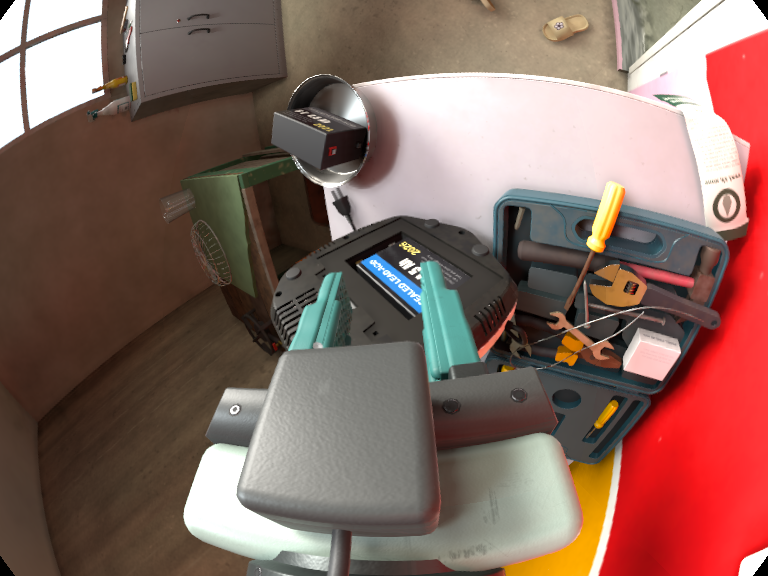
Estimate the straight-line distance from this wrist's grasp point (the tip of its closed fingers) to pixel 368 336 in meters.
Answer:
0.069

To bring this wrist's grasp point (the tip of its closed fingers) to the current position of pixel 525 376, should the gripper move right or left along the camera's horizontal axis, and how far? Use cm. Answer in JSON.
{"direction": "right", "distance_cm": 3.8}

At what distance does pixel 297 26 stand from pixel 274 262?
5.365ft

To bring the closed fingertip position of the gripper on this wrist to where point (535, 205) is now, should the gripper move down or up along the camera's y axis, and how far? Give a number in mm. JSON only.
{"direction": "up", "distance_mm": 76}

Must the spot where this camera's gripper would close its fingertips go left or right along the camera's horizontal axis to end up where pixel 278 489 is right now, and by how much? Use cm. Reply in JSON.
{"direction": "left", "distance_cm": 1.6}

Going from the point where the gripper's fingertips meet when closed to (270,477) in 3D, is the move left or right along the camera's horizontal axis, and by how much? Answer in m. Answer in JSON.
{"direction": "left", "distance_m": 0.017}

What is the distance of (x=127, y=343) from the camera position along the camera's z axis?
1.298m

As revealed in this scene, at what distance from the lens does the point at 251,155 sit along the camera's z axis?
3.970 ft

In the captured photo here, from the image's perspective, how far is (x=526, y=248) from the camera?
0.257 metres

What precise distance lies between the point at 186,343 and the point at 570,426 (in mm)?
1714

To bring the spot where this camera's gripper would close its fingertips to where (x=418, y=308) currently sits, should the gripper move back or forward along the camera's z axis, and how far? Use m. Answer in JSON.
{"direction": "forward", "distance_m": 0.074}

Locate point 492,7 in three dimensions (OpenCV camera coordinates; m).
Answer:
(0.392, -1.015, 0.601)

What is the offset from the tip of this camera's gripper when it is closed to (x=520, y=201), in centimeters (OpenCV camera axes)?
(12.7, -8.1, 7.6)

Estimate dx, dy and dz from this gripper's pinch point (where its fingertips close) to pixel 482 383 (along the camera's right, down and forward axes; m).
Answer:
(0.025, 0.025, -0.090)

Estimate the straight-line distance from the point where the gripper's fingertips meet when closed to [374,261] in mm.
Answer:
132

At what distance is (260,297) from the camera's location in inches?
41.59

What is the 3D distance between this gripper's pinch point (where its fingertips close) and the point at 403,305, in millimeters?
82

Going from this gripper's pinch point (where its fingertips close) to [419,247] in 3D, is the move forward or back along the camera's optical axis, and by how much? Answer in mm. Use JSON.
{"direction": "forward", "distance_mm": 135}

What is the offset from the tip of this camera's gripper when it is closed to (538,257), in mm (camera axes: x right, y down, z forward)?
(154, -30, 93)

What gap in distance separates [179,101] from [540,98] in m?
1.763
